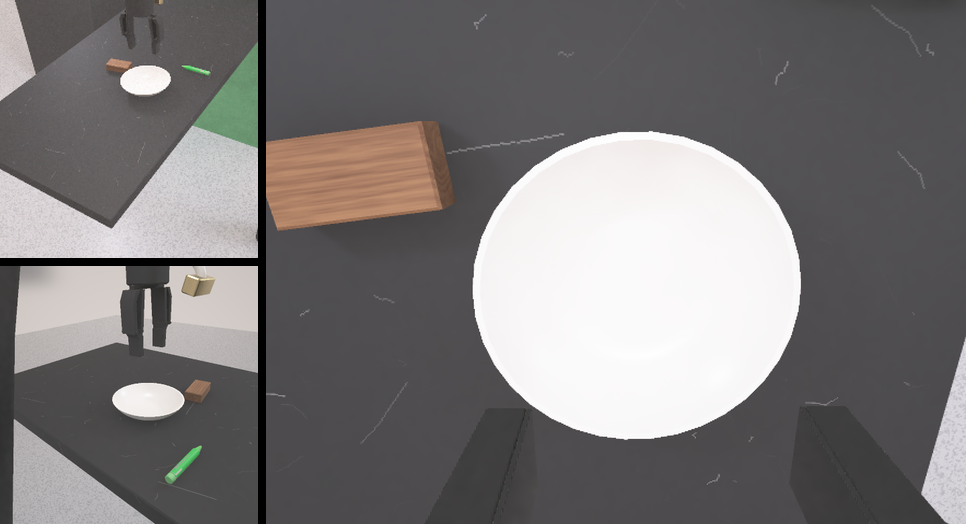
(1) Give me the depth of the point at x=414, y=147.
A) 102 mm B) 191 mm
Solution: B
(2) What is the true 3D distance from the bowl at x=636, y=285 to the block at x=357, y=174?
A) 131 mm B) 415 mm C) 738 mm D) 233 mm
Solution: A
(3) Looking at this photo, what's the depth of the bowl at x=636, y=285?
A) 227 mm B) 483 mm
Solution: A
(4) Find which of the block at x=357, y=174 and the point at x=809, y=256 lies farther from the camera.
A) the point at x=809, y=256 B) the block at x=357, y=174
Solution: A
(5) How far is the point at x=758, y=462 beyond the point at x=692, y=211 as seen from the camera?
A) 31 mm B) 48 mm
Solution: B
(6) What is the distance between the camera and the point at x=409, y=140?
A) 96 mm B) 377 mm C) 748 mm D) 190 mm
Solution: D
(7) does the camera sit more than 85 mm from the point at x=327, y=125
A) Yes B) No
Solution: A
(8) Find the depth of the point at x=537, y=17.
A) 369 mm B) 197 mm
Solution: B
